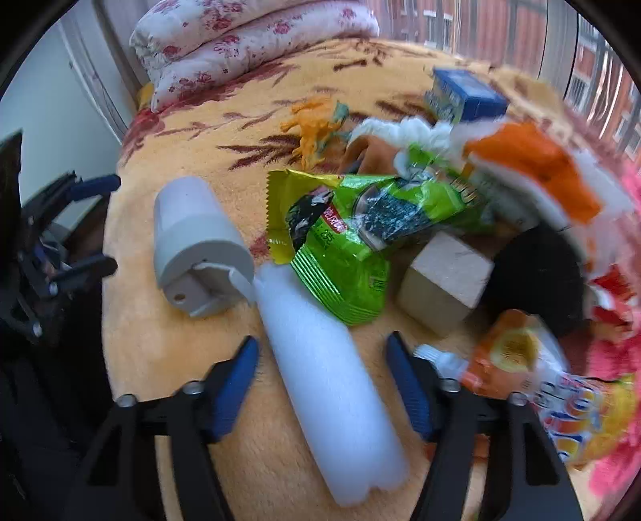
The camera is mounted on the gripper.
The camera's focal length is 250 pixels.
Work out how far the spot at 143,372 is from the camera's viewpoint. 10.4cm.
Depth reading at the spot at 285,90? 25.3cm.
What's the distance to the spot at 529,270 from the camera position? 8.4cm.
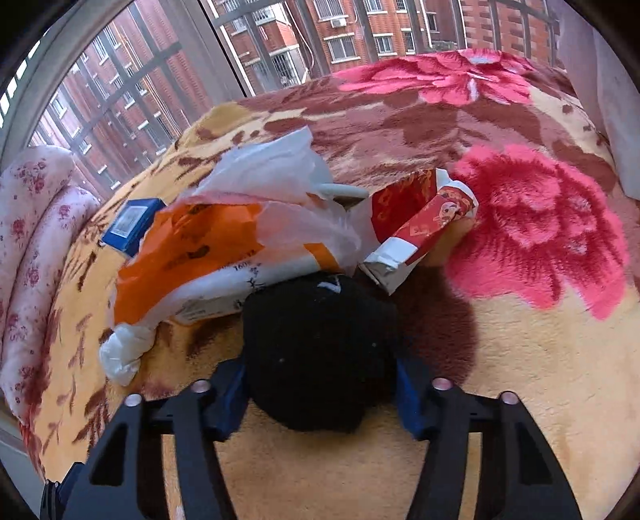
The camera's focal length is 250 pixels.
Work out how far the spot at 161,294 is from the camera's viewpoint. 8.7cm.
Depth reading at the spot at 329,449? 9.5cm.
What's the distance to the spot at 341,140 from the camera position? 21.4cm.
